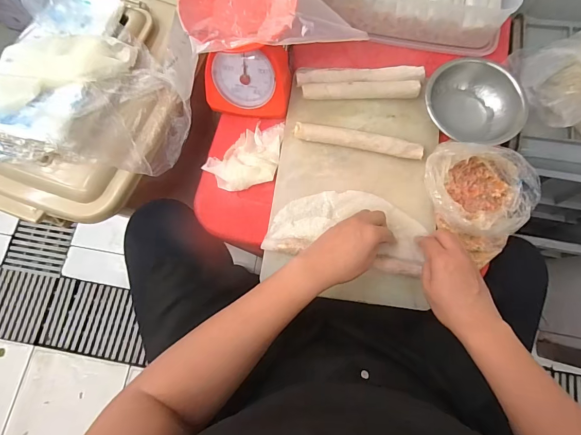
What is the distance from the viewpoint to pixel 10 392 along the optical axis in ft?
3.636

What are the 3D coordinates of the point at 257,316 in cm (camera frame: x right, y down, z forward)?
(-3.5, 10.8, 38.2)

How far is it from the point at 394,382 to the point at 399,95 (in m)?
0.451

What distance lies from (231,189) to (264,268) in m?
0.140

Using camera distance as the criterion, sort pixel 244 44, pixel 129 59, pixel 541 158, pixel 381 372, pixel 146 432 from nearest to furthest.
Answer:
pixel 146 432 → pixel 244 44 → pixel 381 372 → pixel 129 59 → pixel 541 158

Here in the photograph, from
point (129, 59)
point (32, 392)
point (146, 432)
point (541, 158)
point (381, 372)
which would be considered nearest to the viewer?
point (146, 432)

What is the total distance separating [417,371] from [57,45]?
740 millimetres

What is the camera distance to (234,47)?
0.455 metres

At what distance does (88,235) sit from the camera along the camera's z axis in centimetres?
121.8

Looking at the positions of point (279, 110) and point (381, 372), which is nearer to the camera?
point (381, 372)

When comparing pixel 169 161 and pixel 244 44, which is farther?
pixel 169 161

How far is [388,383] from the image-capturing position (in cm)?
49.8

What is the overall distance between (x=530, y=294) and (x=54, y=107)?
80.8 centimetres

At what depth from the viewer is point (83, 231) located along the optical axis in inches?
47.57

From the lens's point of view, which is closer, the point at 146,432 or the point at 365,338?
the point at 146,432

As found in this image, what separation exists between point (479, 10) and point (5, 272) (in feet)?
4.915

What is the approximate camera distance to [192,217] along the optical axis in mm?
544

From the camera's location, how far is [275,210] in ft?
1.832

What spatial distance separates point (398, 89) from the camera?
564mm

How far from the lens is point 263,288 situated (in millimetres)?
406

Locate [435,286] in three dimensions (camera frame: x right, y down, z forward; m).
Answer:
(0.186, 0.088, 0.435)

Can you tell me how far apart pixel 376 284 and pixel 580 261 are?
73.3cm

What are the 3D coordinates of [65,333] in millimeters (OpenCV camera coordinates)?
(-699, 361, 1126)
